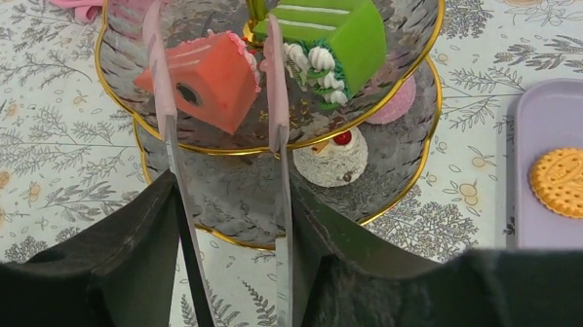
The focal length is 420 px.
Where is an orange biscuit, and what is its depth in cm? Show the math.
Location: (575, 183)
Edges: (575, 149), (575, 217)
Apparent size = 217 - 149 = 68 px
Real size ≈ 4.6 cm
Distance from the camera = focal length · real size / apparent size = 420 · 4.6 / 68 = 28.4 cm
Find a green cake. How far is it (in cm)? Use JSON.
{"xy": [331, 26], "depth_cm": 19.6}
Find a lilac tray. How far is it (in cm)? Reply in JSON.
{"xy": [575, 114], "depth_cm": 30.3}
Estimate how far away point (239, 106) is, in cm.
22.0
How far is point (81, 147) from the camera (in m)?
0.398
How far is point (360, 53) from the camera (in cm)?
20.2
